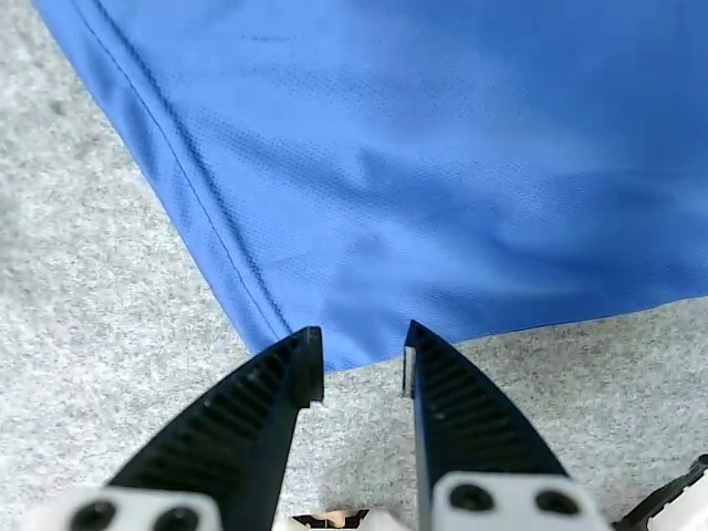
From the lens, the surface at 289,224 is about 188 millimeters away.
The depth at the surface at 704,137 is 168 millimeters.
The segment joining the surface at 704,137 and the surface at 318,248 has a length of 137 millimeters.
The distance separating the surface at 163,505 and the surface at 444,215 is roughly 140 millimeters.
The distance from the camera to the surface at 163,505 is 72 millimeters.
The range from the camera to the surface at 49,299 is 205 millimeters.
The estimated depth of the surface at 318,248 from the camera is 194 millimeters.
Seen from the camera, the surface at 578,319 lies at a depth of 209 millimeters.
